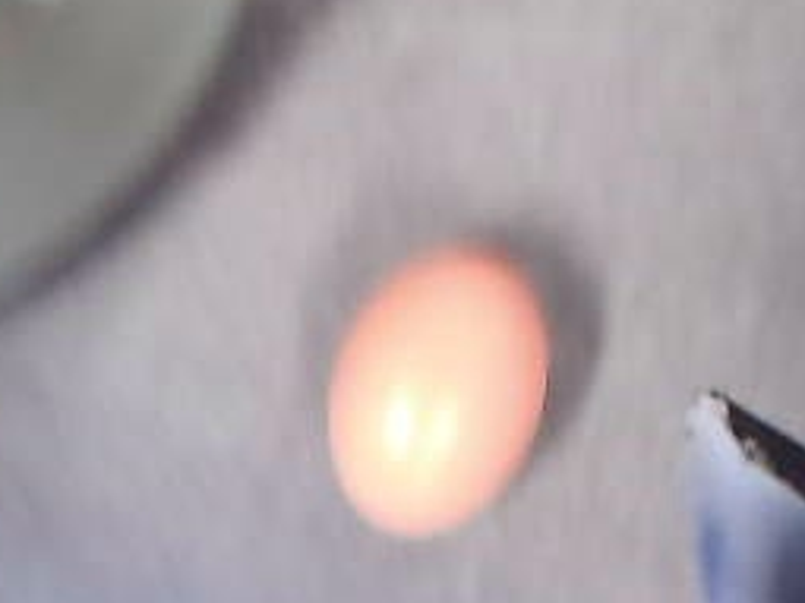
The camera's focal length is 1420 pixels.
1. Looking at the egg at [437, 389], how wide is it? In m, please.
About 0.046m
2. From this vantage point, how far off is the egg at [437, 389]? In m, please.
About 0.283m
